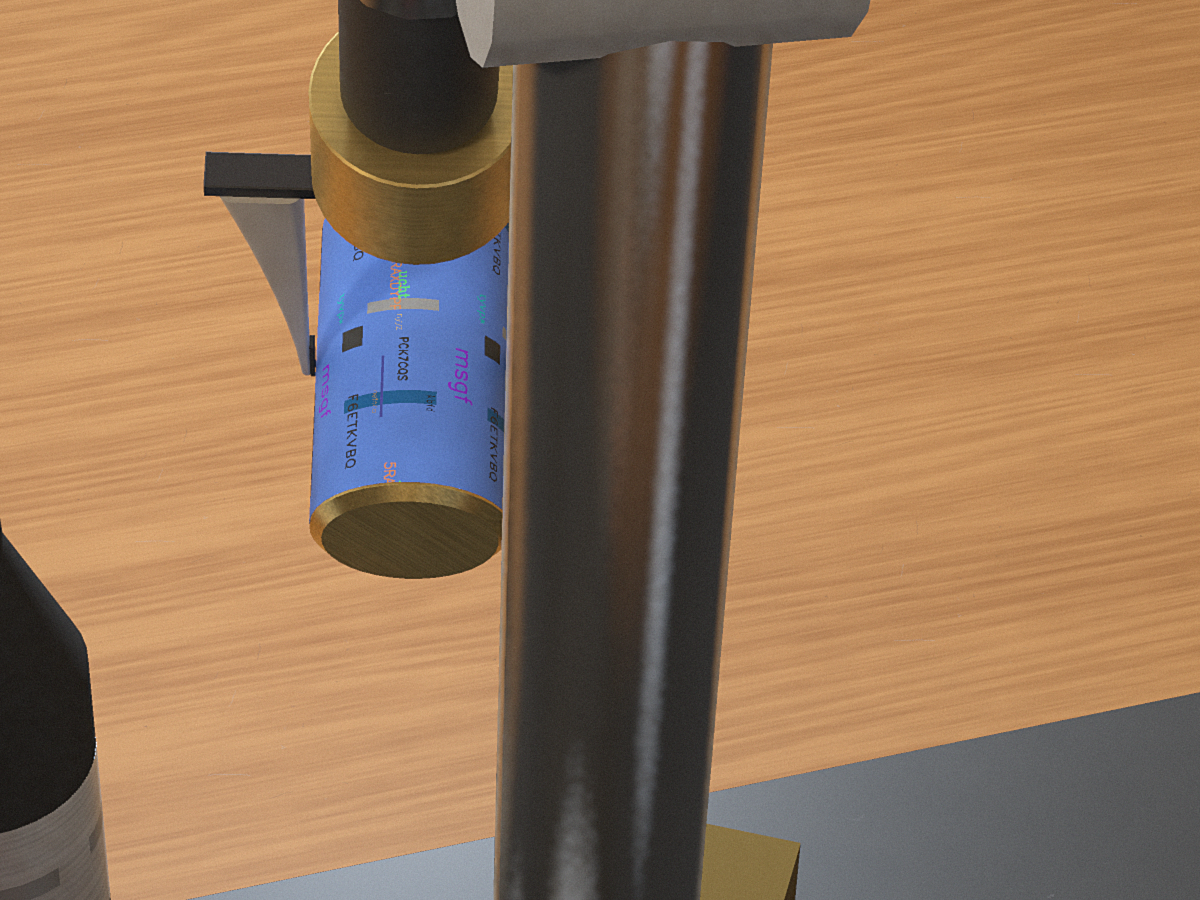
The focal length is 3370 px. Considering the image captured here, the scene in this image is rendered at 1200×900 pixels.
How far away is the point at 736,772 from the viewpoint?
2140mm

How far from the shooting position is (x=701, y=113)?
0.664 metres

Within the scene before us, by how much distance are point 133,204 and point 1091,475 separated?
768 mm

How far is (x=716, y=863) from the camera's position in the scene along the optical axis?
1.181 m

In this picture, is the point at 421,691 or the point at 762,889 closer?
the point at 762,889

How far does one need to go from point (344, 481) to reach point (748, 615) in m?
1.191

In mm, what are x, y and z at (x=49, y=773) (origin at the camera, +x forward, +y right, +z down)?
(1040, -170, 100)

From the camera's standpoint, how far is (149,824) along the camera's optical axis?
209.0 cm

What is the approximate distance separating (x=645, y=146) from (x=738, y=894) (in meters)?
0.549

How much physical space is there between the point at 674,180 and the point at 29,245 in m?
1.935

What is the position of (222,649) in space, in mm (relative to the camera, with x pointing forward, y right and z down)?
(2214, -248, 131)

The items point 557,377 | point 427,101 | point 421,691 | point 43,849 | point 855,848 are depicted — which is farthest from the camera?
point 421,691

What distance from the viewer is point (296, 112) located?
2.701m

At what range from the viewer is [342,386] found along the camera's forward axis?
3.607 feet

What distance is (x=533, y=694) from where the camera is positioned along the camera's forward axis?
778 mm

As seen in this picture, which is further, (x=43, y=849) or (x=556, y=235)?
(x=43, y=849)

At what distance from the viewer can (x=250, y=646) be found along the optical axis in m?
2.217
